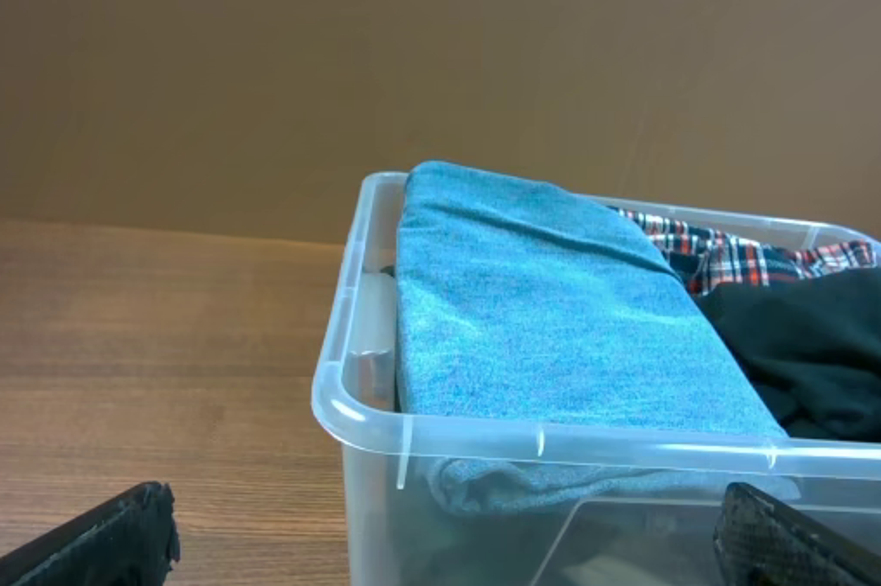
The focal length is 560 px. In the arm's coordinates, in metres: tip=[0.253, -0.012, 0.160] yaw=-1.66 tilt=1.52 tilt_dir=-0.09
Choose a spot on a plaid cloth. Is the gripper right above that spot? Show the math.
Plaid cloth: pixel (712, 256)
Spot straight below the gripper: below the image
Offset right in the image ≈ 0.188 m
Offset up in the image ≈ 0.289 m
Image right, in the arm's axes = (cos(yaw), sin(yaw)) = (cos(-1.66), sin(-1.66)) = (-0.089, -0.996)
Image up, in the arm's axes = (-sin(yaw), cos(yaw)) = (0.996, -0.089)
Move = offset right * image right + offset up * image up = 0.188 * (-0.089, -0.996) + 0.289 * (0.996, -0.089) = (0.271, -0.213) m
Goal = tip + move = (0.253, -0.012) + (0.271, -0.213) = (0.524, -0.225) m
Length of the move = sqrt(0.271^2 + (-0.213)^2) = 0.345 m
Lined up (within 0.02 m)? 0.345 >= 0.02, so no
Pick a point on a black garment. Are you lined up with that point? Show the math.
Black garment: pixel (866, 346)
Spot straight below the gripper: below the image
Offset right in the image ≈ 0.209 m
Offset up in the image ≈ 0.160 m
Image right, in the arm's axes = (cos(yaw), sin(yaw)) = (cos(-1.66), sin(-1.66)) = (-0.089, -0.996)
Image up, in the arm's axes = (-sin(yaw), cos(yaw)) = (0.996, -0.089)
Move = offset right * image right + offset up * image up = 0.209 * (-0.089, -0.996) + 0.160 * (0.996, -0.089) = (0.141, -0.222) m
Goal = tip + move = (0.253, -0.012) + (0.141, -0.222) = (0.394, -0.234) m
Length of the move = sqrt(0.141^2 + (-0.222)^2) = 0.263 m
Lined up (within 0.02 m)? 0.263 >= 0.02, so no
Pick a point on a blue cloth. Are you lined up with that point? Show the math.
Blue cloth: pixel (558, 334)
Spot straight below the gripper: below the image
Offset right in the image ≈ 0.064 m
Offset up in the image ≈ 0.175 m
Image right, in the arm's axes = (cos(yaw), sin(yaw)) = (cos(-1.66), sin(-1.66)) = (-0.089, -0.996)
Image up, in the arm's axes = (-sin(yaw), cos(yaw)) = (0.996, -0.089)
Move = offset right * image right + offset up * image up = 0.064 * (-0.089, -0.996) + 0.175 * (0.996, -0.089) = (0.169, -0.079) m
Goal = tip + move = (0.253, -0.012) + (0.169, -0.079) = (0.422, -0.091) m
Length of the move = sqrt(0.169^2 + (-0.079)^2) = 0.187 m
Lined up (within 0.02 m)? 0.187 >= 0.02, so no
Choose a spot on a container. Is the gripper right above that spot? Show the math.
Container: pixel (608, 559)
Spot straight below the gripper: below the image
Offset right in the image ≈ 0.077 m
Offset up in the image ≈ 0.078 m
Image right, in the arm's axes = (cos(yaw), sin(yaw)) = (cos(-1.66), sin(-1.66)) = (-0.089, -0.996)
Image up, in the arm's axes = (-sin(yaw), cos(yaw)) = (0.996, -0.089)
Move = offset right * image right + offset up * image up = 0.077 * (-0.089, -0.996) + 0.078 * (0.996, -0.089) = (0.071, -0.084) m
Goal = tip + move = (0.253, -0.012) + (0.071, -0.084) = (0.324, -0.096) m
Length of the move = sqrt(0.071^2 + (-0.084)^2) = 0.110 m
Lined up (within 0.02 m)? 0.110 >= 0.02, so no
